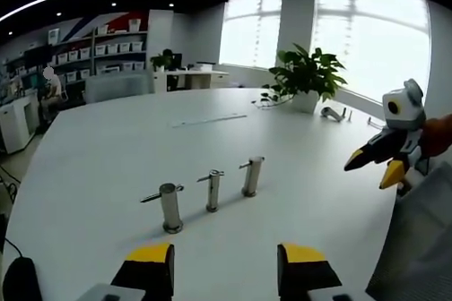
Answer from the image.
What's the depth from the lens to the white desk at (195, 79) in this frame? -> 349.4 cm
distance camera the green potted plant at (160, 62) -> 286.8 cm
